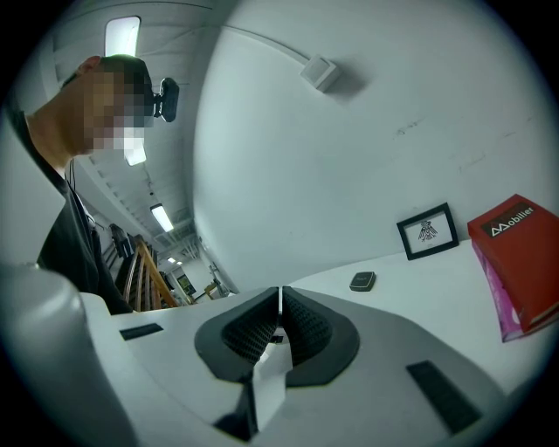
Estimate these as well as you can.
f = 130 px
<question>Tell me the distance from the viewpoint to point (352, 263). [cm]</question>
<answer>About 47.4 centimeters.</answer>
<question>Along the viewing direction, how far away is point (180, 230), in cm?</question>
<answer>About 305.0 centimeters.</answer>
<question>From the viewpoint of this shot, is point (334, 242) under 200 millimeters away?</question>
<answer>No.</answer>
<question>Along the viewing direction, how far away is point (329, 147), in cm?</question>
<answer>About 36.0 centimeters.</answer>
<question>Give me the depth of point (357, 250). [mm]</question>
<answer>About 439 millimeters.</answer>
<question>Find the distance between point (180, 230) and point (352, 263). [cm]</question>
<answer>About 392.6 centimeters.</answer>
